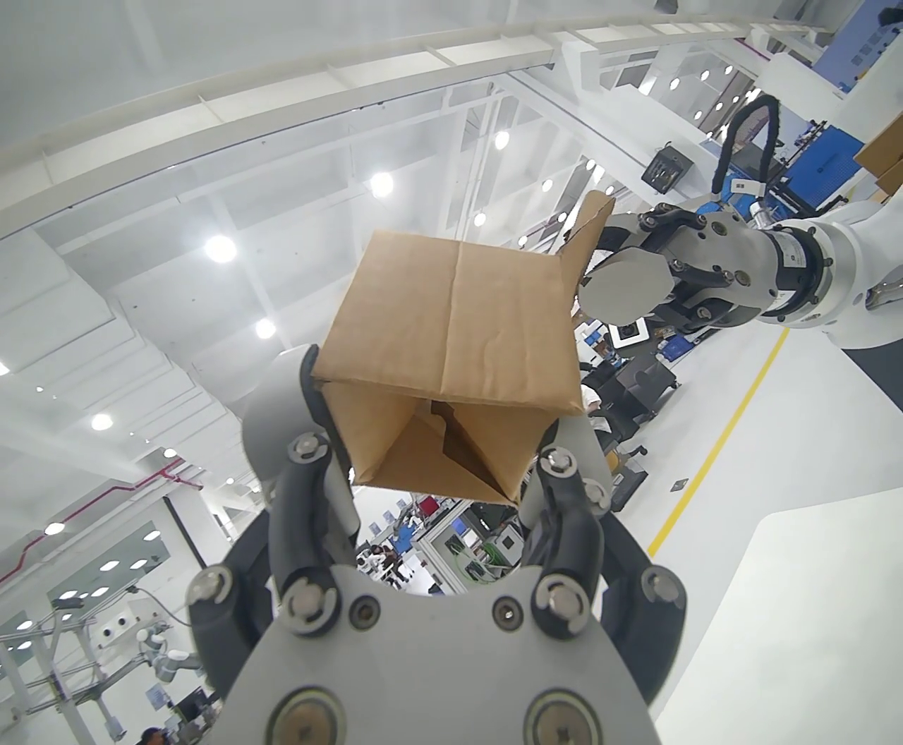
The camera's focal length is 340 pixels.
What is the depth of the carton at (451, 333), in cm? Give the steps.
Physical size ≈ 8.4 cm
Endpoints: (336, 314), (577, 355)
Size in pixels = √((577 − 336)² + (355 − 314)²) = 244 px
Depth = focal length × physical size ÷ size in pixels = 340 × 8.4 ÷ 244 = 11.7 cm
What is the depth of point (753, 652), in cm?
33.9
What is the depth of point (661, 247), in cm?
23.2
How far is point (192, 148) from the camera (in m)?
1.733
